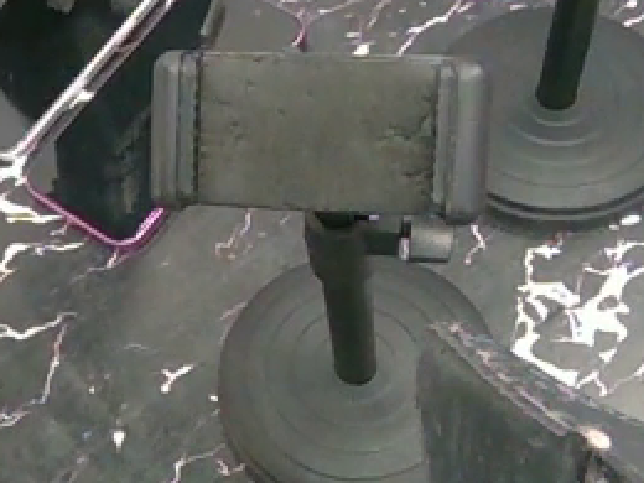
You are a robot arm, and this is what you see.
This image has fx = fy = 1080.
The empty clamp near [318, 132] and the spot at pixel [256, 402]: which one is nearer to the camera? empty clamp near [318, 132]
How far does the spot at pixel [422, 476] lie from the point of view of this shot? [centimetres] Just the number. 41.3
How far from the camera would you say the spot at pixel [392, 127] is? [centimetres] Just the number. 24.3
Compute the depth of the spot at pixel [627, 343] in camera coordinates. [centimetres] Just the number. 45.1
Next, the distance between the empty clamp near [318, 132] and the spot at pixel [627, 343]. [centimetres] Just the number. 24.8
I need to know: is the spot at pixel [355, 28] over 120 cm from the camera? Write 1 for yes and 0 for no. 0
